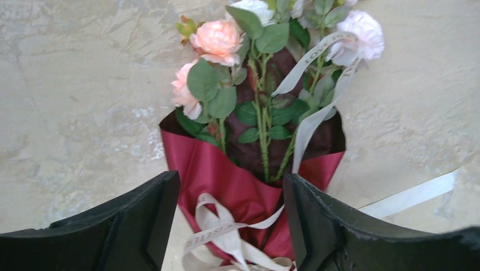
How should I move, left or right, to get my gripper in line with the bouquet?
right
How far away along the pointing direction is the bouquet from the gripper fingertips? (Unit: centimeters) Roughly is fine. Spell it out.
fourteen centimetres
